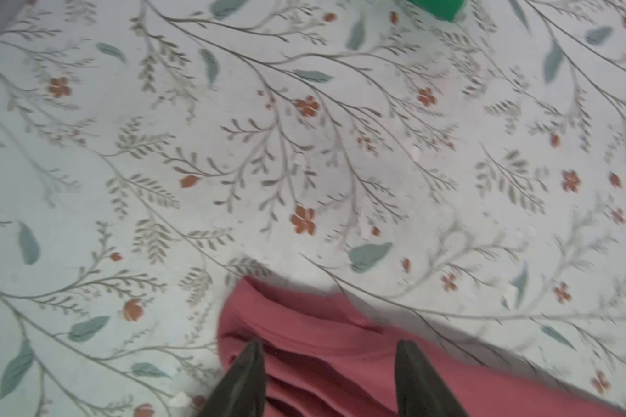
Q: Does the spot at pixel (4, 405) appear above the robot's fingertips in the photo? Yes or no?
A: No.
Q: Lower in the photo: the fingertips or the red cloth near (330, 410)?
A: The red cloth near (330, 410).
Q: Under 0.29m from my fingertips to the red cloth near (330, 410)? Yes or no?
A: Yes.
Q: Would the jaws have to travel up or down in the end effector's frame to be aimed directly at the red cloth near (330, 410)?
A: Down.
